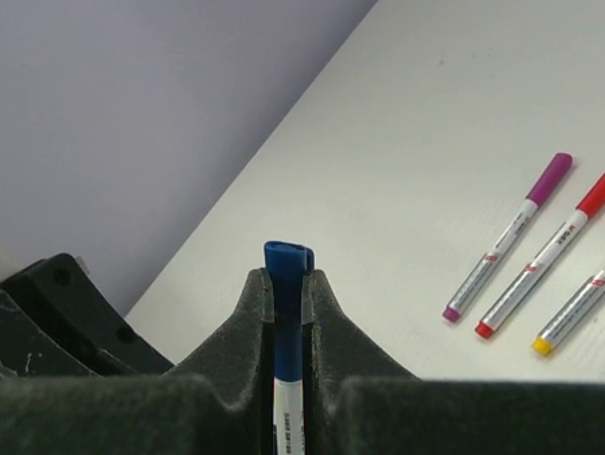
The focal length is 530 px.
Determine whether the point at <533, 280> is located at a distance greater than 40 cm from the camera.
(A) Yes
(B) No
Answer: B
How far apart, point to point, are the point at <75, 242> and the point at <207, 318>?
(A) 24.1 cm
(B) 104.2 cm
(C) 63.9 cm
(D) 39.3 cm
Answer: A
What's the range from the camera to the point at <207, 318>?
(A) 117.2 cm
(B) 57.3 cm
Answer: B
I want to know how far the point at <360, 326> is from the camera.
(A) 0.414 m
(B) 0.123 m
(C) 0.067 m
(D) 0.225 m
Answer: A
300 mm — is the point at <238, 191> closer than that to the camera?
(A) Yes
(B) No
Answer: B
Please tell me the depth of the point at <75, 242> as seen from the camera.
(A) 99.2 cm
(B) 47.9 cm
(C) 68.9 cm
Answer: C
